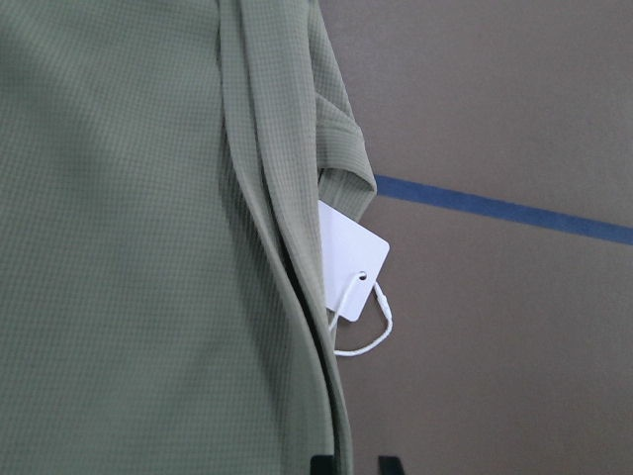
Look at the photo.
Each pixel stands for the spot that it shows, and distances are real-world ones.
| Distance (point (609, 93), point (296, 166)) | 8.5in |
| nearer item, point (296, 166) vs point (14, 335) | point (14, 335) |
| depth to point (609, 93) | 11.1in |
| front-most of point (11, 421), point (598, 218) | point (11, 421) |
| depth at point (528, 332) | 9.0in |
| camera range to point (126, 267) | 6.8in |
